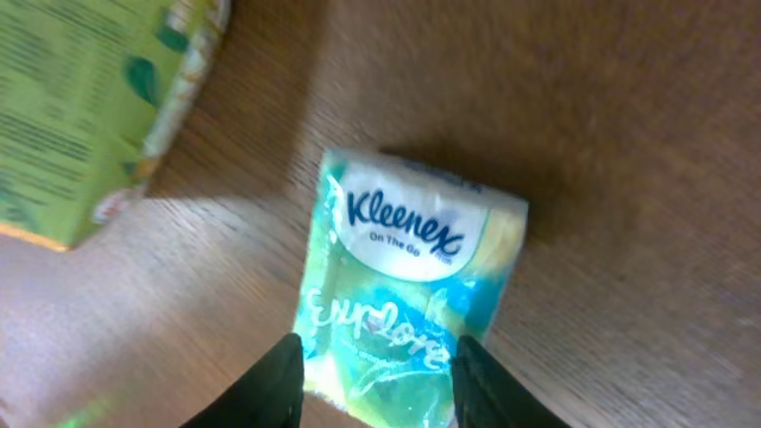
**Relative to the point where the closed fingertips meet, find the position of the Kleenex pack along the camera axes x forward, y left, z up. Give the answer in inches.**
-0.1, -0.3, 0.7

